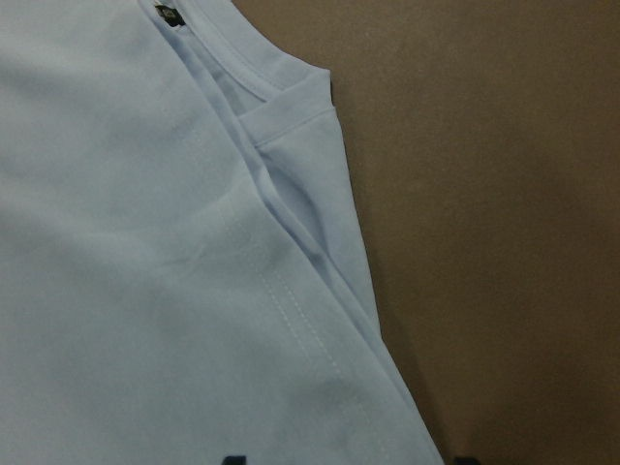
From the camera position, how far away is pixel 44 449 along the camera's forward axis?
185 mm

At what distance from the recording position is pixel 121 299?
0.193m

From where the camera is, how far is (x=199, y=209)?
0.636 ft

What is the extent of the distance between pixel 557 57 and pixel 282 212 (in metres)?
0.124

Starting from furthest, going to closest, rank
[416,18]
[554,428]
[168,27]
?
[168,27], [416,18], [554,428]

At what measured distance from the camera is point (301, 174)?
0.612 ft

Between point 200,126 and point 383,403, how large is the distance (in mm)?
141

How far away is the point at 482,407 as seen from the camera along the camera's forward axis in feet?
0.492

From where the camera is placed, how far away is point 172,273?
18.9cm

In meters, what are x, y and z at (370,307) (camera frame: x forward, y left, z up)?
(0.167, -0.022, -0.029)

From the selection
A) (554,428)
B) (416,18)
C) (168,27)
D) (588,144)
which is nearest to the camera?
(554,428)

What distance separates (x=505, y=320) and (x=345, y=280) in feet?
0.189

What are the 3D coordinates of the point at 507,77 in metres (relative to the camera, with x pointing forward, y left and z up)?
(0.178, -0.078, 0.061)

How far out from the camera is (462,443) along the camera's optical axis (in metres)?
0.149

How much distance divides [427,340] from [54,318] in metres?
0.161

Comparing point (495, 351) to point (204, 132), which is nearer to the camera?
point (495, 351)

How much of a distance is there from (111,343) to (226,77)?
0.130m

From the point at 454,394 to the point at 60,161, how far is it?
208 millimetres

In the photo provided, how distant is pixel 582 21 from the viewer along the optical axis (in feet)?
0.576

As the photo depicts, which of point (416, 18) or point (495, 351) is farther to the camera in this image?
point (416, 18)

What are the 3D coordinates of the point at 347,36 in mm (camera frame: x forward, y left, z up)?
(201, -16, 88)

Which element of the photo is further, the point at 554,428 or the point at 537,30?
the point at 537,30

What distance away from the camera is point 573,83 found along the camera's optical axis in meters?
0.170
